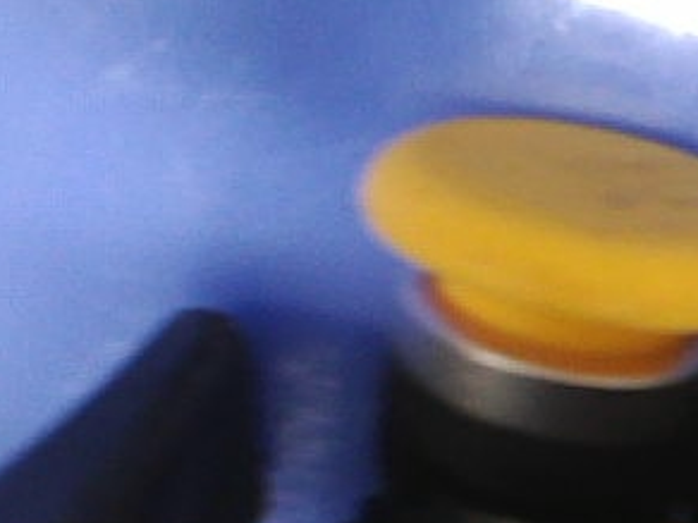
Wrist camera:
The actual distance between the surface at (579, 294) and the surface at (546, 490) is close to eighteen millimetres.
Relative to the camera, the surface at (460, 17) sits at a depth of one hundred sixteen millimetres.
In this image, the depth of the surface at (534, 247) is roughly ninety-nine millimetres.
